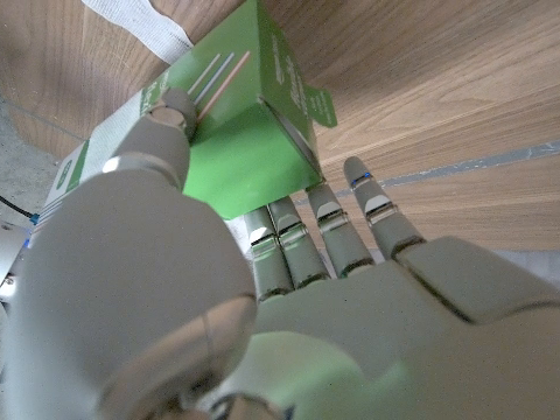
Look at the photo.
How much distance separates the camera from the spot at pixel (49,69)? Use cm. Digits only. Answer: 34.1
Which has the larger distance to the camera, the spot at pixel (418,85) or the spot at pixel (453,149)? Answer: spot at pixel (453,149)
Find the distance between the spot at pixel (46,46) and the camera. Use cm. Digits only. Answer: 30.2
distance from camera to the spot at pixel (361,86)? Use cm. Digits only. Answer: 23.5
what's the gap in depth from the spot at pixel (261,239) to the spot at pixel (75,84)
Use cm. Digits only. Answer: 21.6
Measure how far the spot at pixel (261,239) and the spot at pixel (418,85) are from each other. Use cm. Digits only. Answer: 18.5
